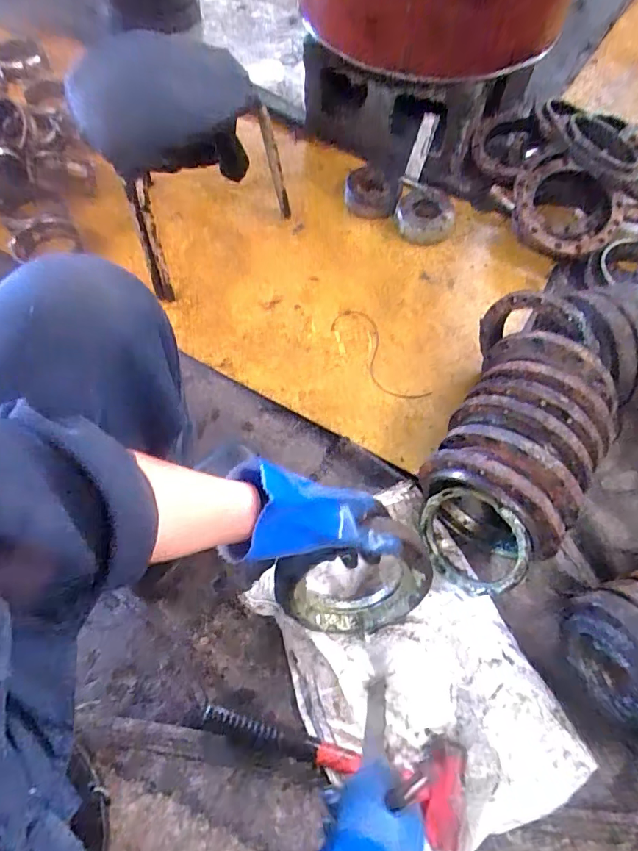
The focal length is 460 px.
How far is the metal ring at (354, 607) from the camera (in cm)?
59.4
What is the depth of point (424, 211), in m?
0.955
